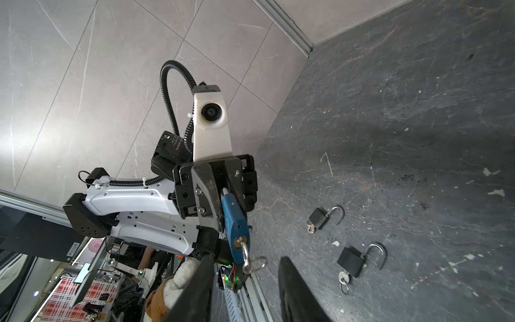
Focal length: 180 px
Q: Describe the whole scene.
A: A white and black robot arm reaches over a dark grey, marbled surface, holding a blue item in its gripper. Two open black padlocks lie on the surface, and the view is tilted. Large pale grey panels and a cluttered area are visible in the background.
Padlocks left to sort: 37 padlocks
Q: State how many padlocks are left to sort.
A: 37 padlocks
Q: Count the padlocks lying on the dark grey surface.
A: There are two padlocks on the surface.
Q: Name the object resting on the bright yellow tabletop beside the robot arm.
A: The tabletop is dark grey, not yellow; padlocks rest on it.
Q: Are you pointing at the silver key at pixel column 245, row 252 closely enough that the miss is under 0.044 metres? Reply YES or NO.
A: YES
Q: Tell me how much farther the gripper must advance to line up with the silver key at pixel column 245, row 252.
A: around 0.025 metres
